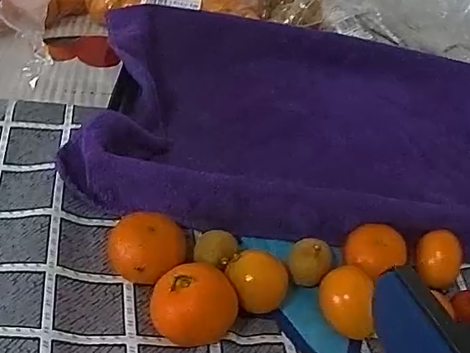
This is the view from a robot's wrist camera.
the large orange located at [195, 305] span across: 1.6 in.
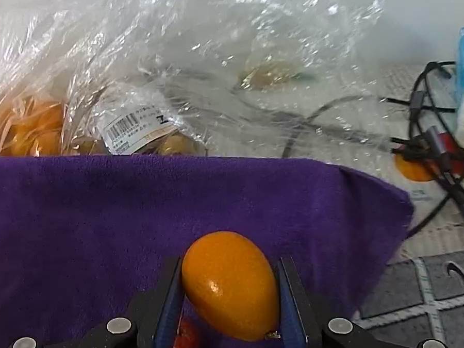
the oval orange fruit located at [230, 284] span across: 1.2 in.
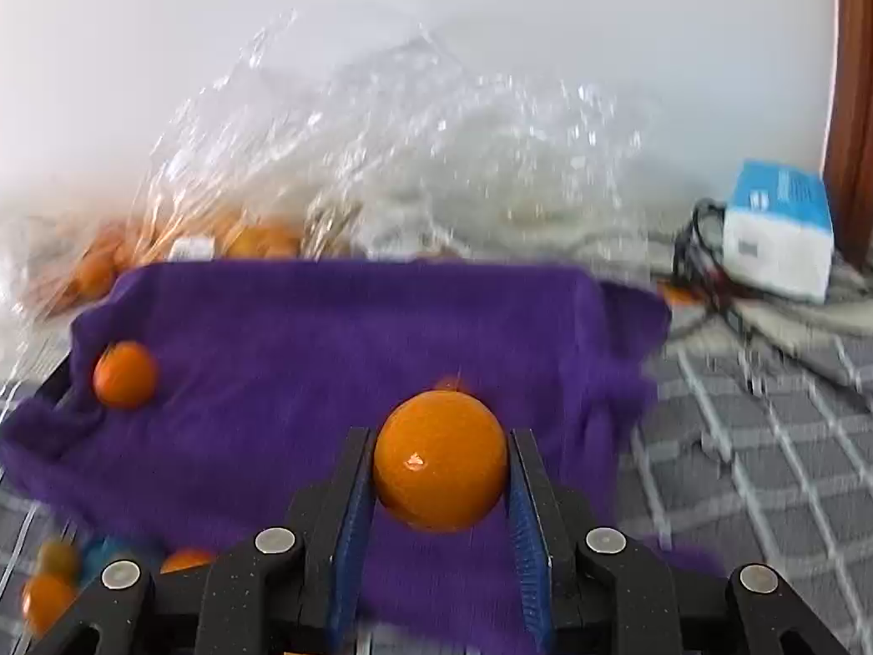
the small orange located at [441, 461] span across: 1.1 in.
